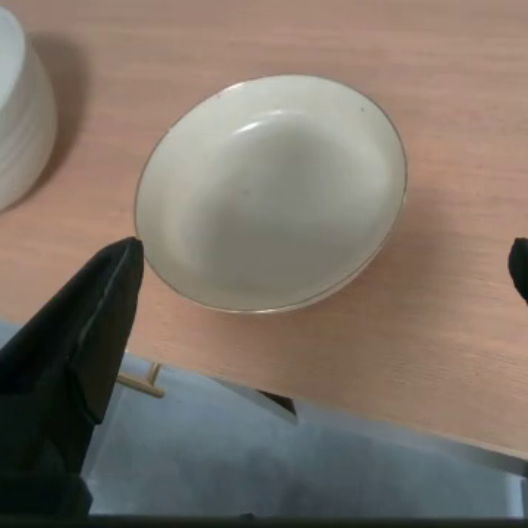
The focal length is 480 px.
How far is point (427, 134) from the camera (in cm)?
24.4
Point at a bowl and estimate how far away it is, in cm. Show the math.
Position in the image: (272, 189)
Edge pixels: (137, 193), (404, 193)
Apparent size = 404 - 137 = 267 px
Real size ~ 13.3 cm
Depth = focal length * real size / apparent size = 480 * 13.3 / 267 = 23.9 cm
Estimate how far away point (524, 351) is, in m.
0.185
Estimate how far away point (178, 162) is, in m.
0.251
